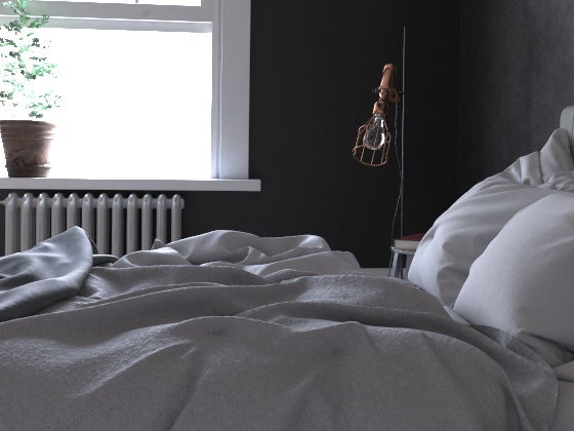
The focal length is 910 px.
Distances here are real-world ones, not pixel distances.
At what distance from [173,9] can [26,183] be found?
139cm

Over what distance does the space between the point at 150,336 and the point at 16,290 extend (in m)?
0.46

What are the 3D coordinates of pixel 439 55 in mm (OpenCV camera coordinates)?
(1012, -1061, 5947)

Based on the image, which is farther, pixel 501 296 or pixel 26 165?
pixel 26 165

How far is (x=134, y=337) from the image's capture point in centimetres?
210

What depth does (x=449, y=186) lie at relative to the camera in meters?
6.01

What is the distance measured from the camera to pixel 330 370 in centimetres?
198

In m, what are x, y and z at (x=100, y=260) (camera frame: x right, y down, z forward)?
(-0.64, 0.15, 3.22)

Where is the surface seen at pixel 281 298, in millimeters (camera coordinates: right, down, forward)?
(-14, 230, 2572)

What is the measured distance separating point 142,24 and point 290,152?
1237mm

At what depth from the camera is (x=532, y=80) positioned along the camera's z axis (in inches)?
175

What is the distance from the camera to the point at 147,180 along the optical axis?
5609mm

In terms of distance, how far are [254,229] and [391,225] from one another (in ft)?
2.95

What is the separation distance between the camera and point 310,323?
2.25m

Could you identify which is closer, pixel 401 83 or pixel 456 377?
pixel 456 377

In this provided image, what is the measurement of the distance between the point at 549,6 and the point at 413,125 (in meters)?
1.87

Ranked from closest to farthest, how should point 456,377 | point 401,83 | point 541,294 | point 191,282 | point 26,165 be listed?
point 456,377 → point 541,294 → point 191,282 → point 26,165 → point 401,83

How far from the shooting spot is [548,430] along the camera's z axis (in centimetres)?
187

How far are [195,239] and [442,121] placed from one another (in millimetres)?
3133

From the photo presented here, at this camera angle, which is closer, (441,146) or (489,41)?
(489,41)

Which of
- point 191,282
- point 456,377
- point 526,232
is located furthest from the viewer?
point 191,282

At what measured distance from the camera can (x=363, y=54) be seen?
5917 millimetres

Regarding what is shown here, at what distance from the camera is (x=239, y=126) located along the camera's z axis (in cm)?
577
